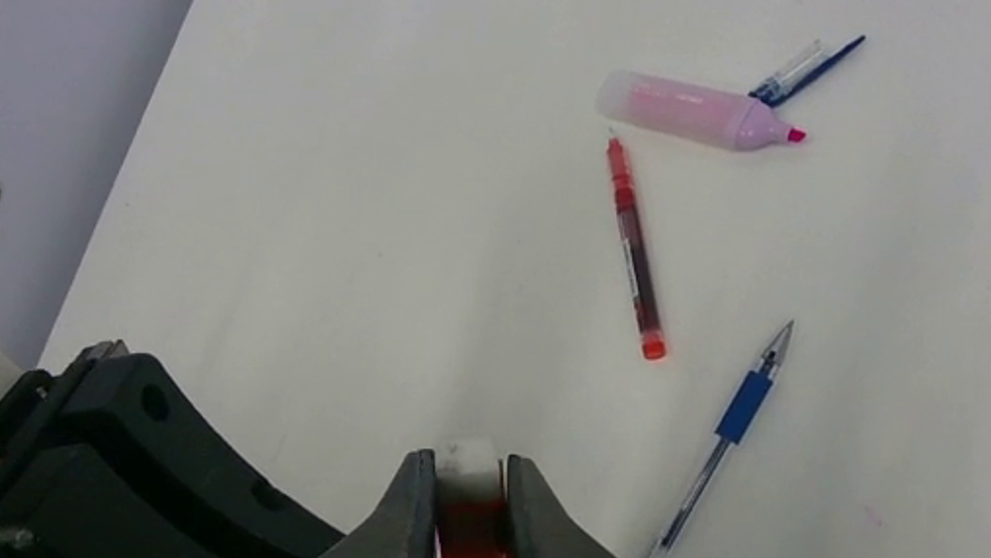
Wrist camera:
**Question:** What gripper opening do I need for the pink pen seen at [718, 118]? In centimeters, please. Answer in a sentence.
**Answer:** The true width of the pink pen seen at [718, 118] is 2.4 cm.

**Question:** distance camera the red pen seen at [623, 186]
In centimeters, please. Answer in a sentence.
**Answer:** The range from the camera to the red pen seen at [623, 186] is 36.0 cm.

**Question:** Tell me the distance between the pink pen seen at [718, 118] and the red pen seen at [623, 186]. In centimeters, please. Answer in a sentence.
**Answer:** The distance of the pink pen seen at [718, 118] from the red pen seen at [623, 186] is about 5.1 cm.

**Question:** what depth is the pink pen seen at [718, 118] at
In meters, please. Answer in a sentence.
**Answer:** Relative to the camera, the pink pen seen at [718, 118] sits at a depth of 0.342 m.

